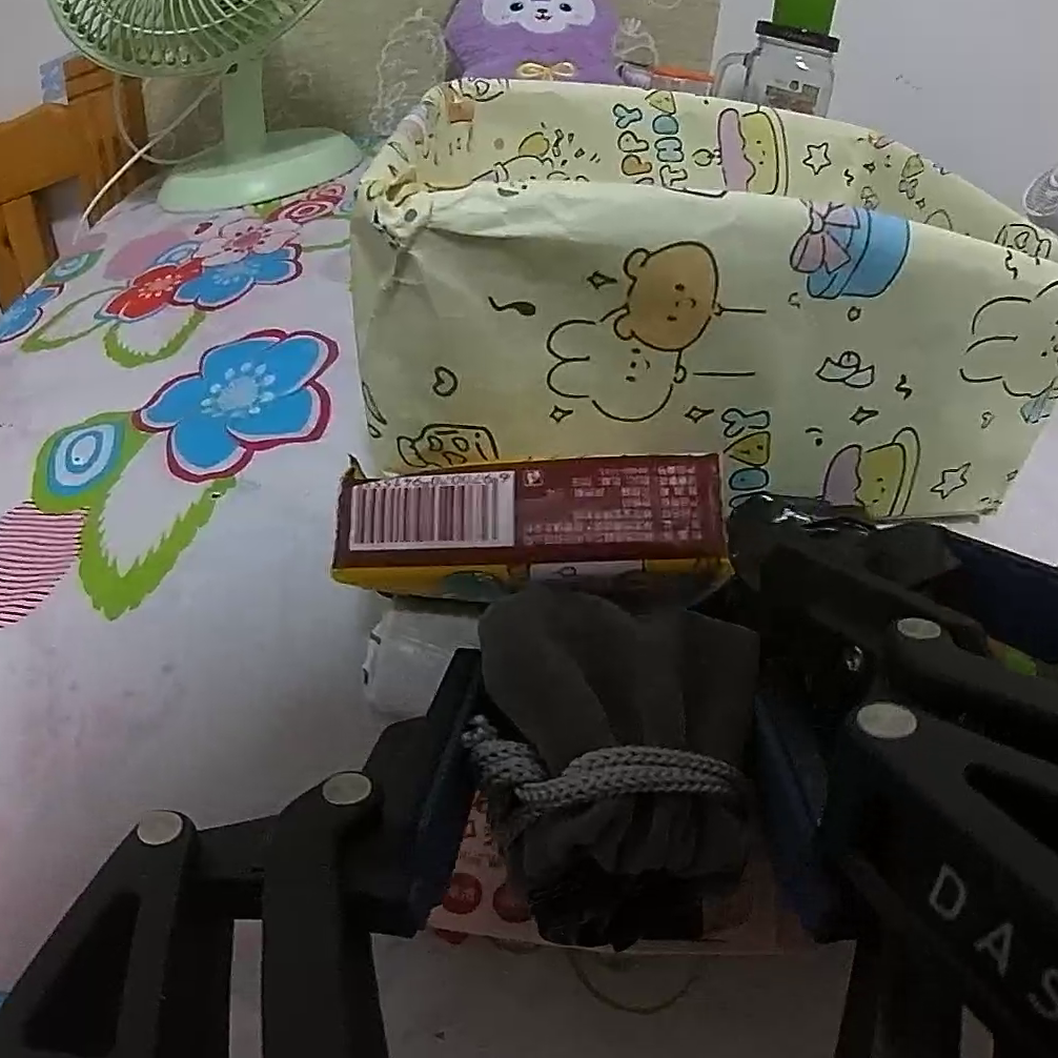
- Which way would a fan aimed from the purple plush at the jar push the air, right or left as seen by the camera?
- Right.
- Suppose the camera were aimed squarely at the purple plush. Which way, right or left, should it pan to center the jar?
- Right.
